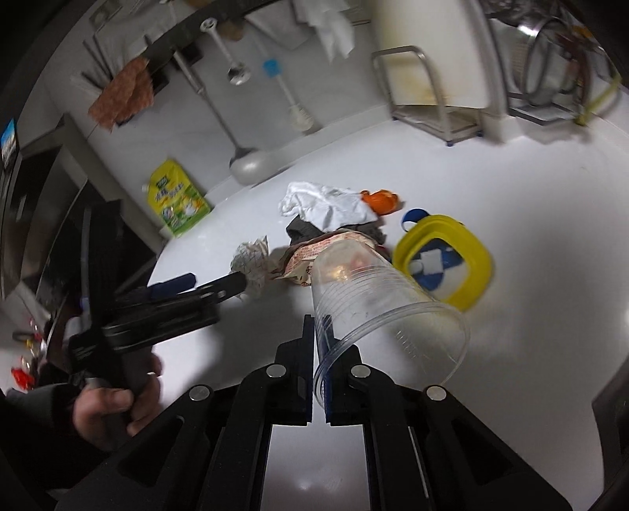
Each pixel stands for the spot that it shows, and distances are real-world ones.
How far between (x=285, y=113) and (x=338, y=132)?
125mm

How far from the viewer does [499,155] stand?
242 mm

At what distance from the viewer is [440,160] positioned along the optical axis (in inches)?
11.33

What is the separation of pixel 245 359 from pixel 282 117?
467 mm

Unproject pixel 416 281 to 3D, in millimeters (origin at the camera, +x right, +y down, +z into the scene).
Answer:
(83, 11, 188)

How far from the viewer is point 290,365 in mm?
89

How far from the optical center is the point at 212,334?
261mm

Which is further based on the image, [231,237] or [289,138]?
[289,138]

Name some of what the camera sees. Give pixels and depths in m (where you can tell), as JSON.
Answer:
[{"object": "yellow-rimmed lid", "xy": [444, 260], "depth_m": 0.182}, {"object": "clear plastic cup", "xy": [377, 307]}]

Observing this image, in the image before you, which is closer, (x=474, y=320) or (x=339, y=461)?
(x=339, y=461)

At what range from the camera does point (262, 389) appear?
7.0cm

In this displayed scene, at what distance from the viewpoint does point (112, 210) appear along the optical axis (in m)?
0.115

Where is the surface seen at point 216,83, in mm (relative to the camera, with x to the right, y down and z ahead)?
(-200, -375, 352)

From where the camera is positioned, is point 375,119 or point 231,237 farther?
point 375,119

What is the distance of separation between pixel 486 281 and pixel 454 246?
40mm

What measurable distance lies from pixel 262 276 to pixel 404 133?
14.76 inches

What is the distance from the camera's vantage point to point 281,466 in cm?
13.7

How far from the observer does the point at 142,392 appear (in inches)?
5.40
